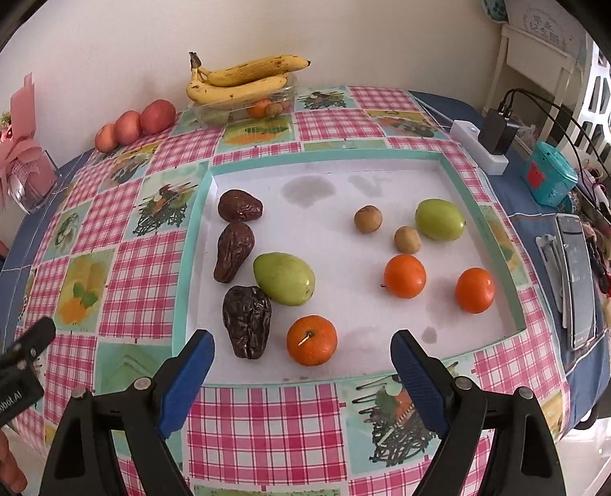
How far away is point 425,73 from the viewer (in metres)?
0.41

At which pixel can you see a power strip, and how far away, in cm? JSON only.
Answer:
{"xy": [479, 151], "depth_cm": 28.6}

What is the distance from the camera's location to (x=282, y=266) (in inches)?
6.91

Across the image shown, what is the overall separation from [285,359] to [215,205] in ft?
0.59

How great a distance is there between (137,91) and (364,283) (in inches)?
24.05

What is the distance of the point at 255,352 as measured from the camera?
160 millimetres

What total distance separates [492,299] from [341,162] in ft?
0.69

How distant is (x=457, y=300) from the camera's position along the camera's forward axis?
18.0cm

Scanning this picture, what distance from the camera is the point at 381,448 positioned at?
0.418 ft

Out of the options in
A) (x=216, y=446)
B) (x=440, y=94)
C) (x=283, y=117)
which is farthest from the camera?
(x=440, y=94)

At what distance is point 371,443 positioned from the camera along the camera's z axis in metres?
0.13

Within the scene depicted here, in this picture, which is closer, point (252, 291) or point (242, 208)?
point (252, 291)

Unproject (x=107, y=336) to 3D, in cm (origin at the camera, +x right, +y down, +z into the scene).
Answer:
(-20.5, 8.7, 18.1)

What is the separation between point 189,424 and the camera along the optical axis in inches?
5.54

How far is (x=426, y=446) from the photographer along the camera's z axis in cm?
12.2

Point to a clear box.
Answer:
[238, 110]

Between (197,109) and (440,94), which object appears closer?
(197,109)

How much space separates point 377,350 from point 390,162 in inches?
8.33

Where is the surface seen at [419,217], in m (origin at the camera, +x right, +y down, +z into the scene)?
(0.106, -0.030, 0.213)
